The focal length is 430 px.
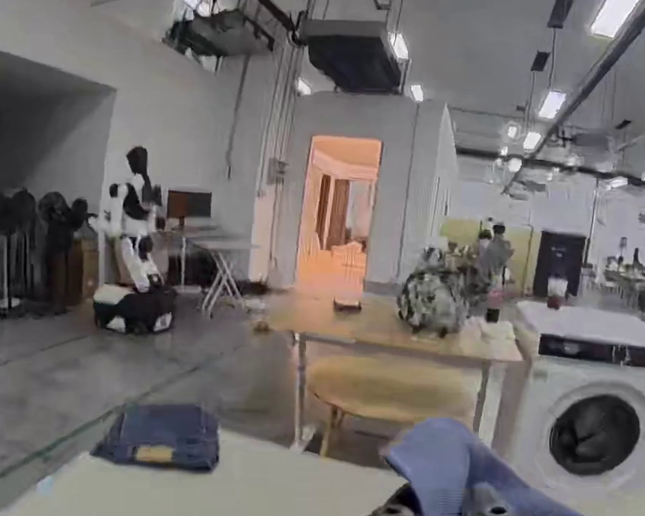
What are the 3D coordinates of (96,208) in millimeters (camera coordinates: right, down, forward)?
(-2575, -588, 4494)

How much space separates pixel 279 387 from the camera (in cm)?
280.3

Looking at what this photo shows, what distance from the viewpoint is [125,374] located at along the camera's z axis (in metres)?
2.717

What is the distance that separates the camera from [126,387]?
2541 mm

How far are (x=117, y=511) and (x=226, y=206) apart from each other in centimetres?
582.4

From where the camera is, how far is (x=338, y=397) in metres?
1.622

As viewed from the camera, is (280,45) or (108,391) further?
(280,45)

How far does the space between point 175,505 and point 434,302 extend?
1153 millimetres

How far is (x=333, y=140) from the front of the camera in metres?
6.670

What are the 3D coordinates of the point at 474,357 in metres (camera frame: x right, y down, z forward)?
(0.501, 0.334, 1.337)

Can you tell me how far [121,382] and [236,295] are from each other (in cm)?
256.7

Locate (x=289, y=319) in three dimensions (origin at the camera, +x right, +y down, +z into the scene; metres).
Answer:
(-0.129, 0.228, 1.601)

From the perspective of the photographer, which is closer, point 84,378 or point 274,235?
point 84,378

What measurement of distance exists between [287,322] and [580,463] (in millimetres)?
1221

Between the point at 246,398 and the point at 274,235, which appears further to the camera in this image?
the point at 274,235

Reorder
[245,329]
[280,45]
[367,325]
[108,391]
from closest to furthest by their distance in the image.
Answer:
[367,325] < [108,391] < [245,329] < [280,45]

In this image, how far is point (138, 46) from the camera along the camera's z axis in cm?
459.2

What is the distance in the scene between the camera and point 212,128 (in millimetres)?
6152

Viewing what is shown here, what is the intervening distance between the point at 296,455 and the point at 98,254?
441.7 centimetres

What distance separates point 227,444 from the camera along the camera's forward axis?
0.948 metres

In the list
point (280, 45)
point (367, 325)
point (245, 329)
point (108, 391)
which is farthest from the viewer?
point (280, 45)

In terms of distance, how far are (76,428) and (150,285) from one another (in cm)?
174.4

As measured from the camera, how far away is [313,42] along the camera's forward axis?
5068 mm
